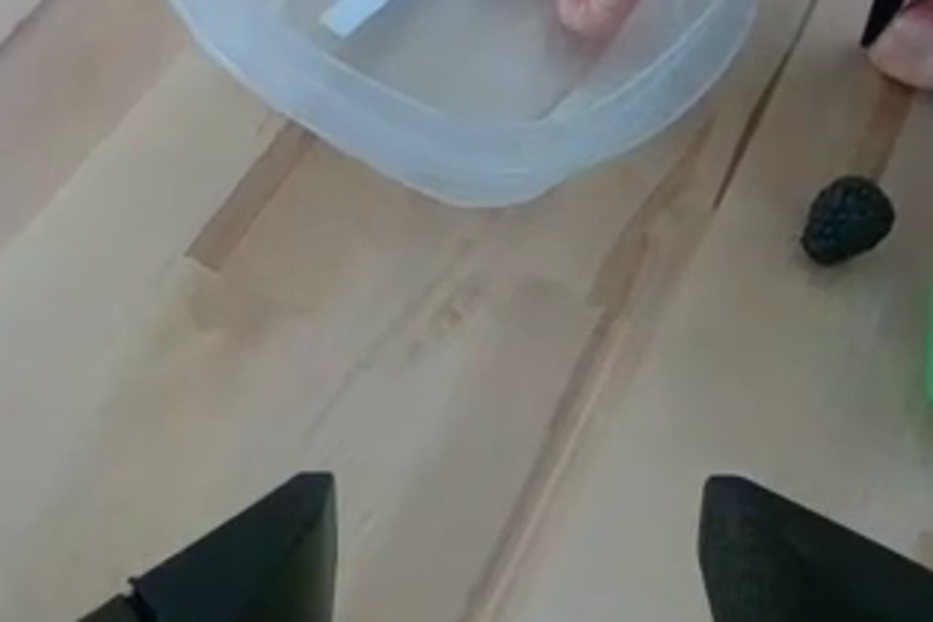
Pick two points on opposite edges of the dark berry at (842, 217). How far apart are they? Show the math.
Physical span ≈ 2.3 cm
Opposite edges: (826, 184), (861, 253)
Span in pixels = √((861 − 826)² + (253 − 184)²) = 77 px
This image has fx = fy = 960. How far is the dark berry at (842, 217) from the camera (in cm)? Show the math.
Depth = focal length × physical span ÷ span in pixels = 960 × 2.3 ÷ 77 = 28.7 cm
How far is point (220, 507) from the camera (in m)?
0.25
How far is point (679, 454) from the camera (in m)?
0.26
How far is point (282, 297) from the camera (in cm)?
27.3
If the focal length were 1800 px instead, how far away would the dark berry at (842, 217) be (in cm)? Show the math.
Depth = focal length × physical span ÷ span in pixels = 1800 × 2.3 ÷ 77 = 53.8 cm
